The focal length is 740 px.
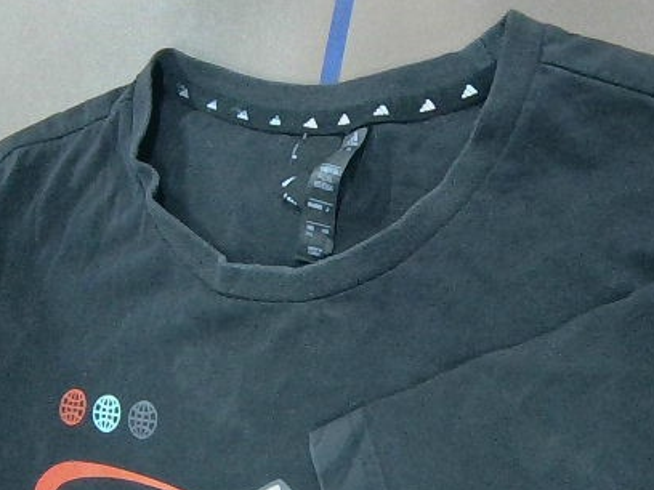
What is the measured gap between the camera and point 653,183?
258 mm

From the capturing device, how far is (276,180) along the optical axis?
342 millimetres

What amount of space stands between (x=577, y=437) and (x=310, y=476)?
0.362 ft

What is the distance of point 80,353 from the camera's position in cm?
37.8

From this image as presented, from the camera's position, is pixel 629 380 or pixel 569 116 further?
pixel 569 116

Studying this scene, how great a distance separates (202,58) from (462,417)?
228mm

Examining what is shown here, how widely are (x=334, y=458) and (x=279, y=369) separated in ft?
0.16

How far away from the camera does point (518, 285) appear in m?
0.27

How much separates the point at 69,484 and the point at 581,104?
0.950ft

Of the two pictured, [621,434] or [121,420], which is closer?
[621,434]

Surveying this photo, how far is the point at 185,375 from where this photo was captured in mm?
342

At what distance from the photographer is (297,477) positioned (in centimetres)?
30.2

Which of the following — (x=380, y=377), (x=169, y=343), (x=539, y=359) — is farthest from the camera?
(x=169, y=343)

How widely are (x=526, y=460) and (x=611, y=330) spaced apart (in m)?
0.06

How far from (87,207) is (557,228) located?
24.6 centimetres

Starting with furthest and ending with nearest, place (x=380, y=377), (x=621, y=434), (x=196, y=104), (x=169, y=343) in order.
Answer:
(x=196, y=104) > (x=169, y=343) > (x=380, y=377) > (x=621, y=434)

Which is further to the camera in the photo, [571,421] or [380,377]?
[380,377]

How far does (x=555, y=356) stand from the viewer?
0.26 metres

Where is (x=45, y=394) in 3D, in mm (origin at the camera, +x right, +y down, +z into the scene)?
(-142, 76, 383)

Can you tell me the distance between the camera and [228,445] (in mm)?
322

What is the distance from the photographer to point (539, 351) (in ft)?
0.86

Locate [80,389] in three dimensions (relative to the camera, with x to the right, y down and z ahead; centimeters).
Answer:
(-12.1, 7.2, 37.2)

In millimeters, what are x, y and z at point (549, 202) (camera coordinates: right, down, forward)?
(84, -16, 275)
